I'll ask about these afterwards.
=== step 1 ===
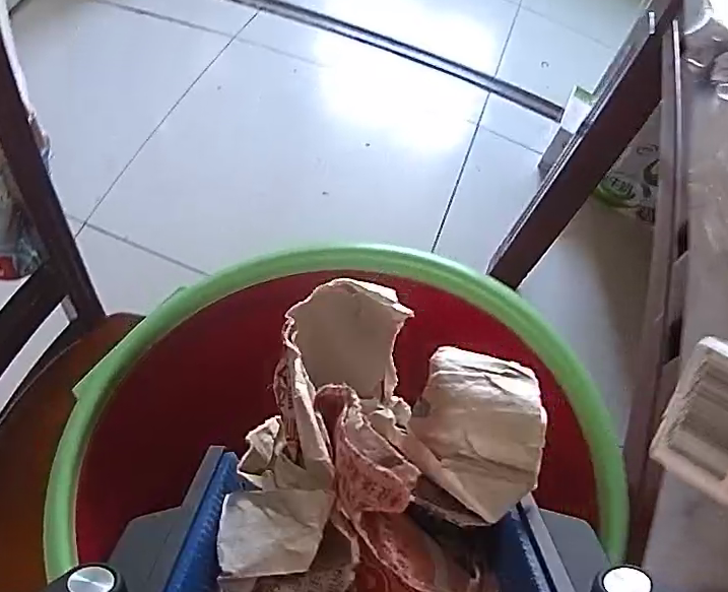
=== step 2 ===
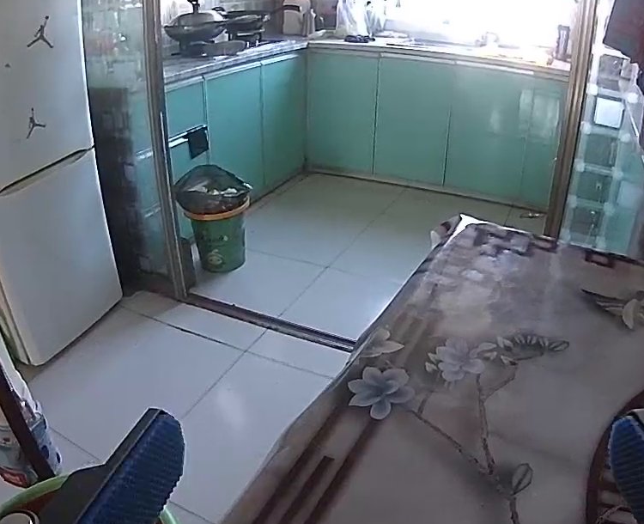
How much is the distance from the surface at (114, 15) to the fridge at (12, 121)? 19.9 in
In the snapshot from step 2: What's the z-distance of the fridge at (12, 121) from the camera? 52.0 in
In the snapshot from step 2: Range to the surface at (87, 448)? 51.7 in
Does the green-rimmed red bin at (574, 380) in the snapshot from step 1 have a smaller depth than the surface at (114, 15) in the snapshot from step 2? yep
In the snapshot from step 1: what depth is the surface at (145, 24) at 51.8 in
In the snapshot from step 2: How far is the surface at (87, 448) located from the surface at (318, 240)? 53.3 in
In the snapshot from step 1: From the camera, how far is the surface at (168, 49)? 50.5 in
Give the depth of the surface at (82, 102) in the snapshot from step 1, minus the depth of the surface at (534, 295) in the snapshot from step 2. 22.9 in
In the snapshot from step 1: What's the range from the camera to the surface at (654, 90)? 26.2 in
